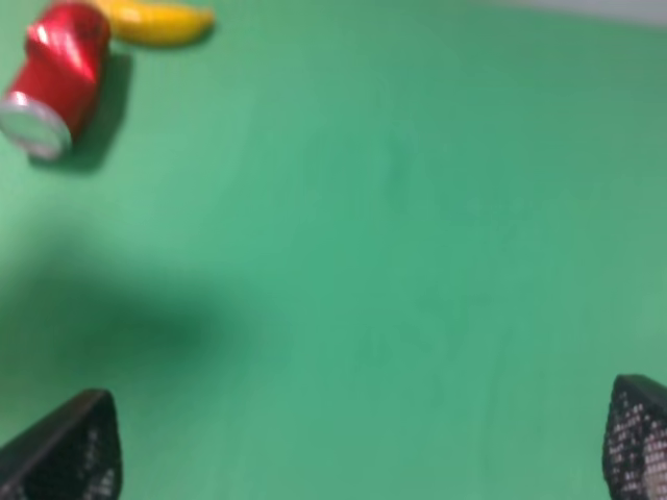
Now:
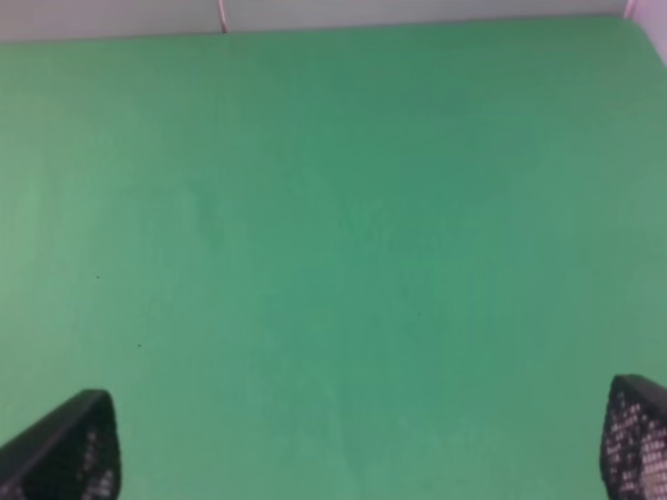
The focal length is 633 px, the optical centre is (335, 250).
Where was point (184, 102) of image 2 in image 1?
[403, 58]
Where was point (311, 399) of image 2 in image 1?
[458, 396]
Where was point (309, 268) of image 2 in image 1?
[488, 261]
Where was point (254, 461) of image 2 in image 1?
[388, 438]
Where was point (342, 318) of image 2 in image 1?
[510, 323]
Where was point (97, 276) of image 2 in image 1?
[283, 211]
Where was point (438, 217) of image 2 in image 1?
[645, 245]
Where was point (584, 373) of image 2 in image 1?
out of view
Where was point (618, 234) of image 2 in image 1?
out of view
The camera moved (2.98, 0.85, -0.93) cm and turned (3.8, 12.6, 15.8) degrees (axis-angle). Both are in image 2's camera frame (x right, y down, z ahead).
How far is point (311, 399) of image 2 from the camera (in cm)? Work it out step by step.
Match in image 1: (458, 396)
Lens distortion: small
Corrected for the turn = (458, 396) rotated by (-3.8, -12.6, -15.8) degrees = (360, 416)
Shift in x = 360 − 311 = 49 px
Pixels from centre = 360 − 335 = 25 px
Depth = (focal length × move right − pixels from centre × move ahead) ÷ shift = (633 × 2.98 − 25 × (-0.93)) ÷ 49 = (1886.34 − (-23.25)) ÷ 49 = 1909.59 ÷ 49 = 39.0 cm
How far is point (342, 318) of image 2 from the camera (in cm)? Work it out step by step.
Match in image 1: (510, 323)
Lens distortion: small
Corrected for the turn = (510, 323) rotated by (-3.8, -12.6, -15.8) degrees = (387, 332)
Shift in x = 387 − 342 = 45 px
Pixels from centre = 387 − 335 = 52 px
Depth = (focal length × move right − pixels from centre × move ahead) ÷ shift = (633 × 2.98 − 52 × (-0.93)) ÷ 45 = (1886.34 − (-48.36)) ÷ 45 = 1934.7 ÷ 45 = 43.0 cm
